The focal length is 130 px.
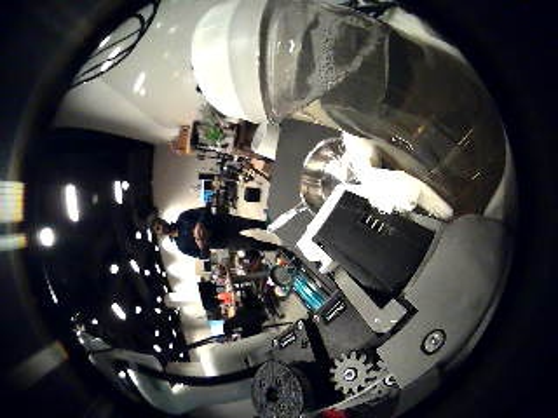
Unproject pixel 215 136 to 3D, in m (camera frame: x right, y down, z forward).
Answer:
(-0.579, -0.650, 1.093)

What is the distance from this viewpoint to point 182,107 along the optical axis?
1.108 meters

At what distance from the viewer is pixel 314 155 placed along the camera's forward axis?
1.105 ft

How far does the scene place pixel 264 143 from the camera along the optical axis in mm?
1017

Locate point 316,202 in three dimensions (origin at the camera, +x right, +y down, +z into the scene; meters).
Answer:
(0.105, -0.008, 0.352)

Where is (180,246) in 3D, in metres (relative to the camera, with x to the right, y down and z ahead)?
(-1.011, 0.423, 1.168)

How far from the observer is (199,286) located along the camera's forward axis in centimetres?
187.1

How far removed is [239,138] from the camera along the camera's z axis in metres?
1.197

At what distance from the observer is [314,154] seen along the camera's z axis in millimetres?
332

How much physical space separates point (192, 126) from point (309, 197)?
2275mm

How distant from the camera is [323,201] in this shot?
364mm

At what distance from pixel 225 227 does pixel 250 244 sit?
15.44 inches

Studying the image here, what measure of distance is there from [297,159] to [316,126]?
14.5cm

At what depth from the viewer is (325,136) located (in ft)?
1.267

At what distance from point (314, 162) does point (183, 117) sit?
220.4 cm

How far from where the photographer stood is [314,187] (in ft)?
1.232

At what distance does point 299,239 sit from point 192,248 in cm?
125.0
